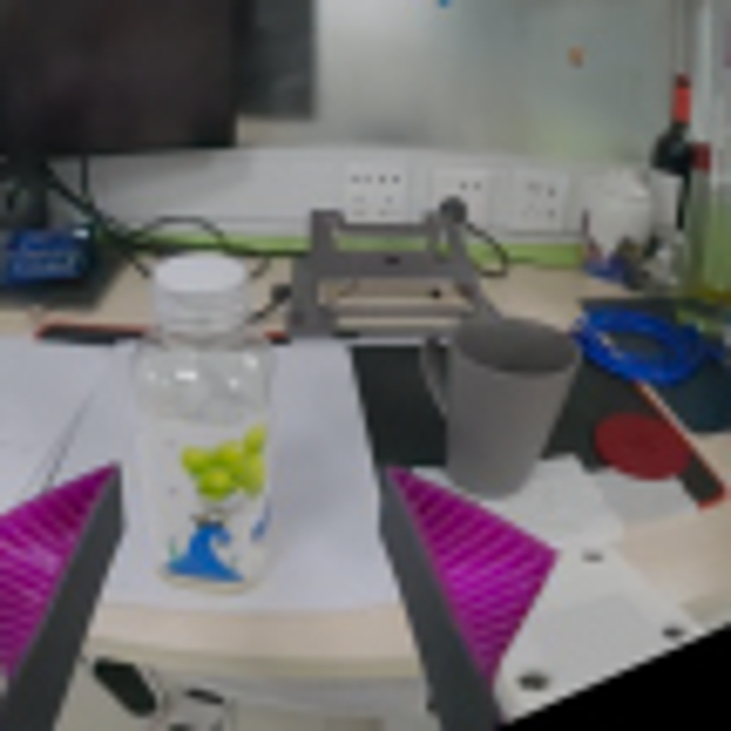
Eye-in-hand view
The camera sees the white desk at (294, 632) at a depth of 293 millimeters.
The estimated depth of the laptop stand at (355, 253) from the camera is 654 millimeters.
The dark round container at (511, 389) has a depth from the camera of 336 millimeters.
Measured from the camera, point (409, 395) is 503 millimeters away.
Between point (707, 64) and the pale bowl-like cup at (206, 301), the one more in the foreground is the pale bowl-like cup at (206, 301).
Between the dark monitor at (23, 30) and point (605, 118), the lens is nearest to the dark monitor at (23, 30).
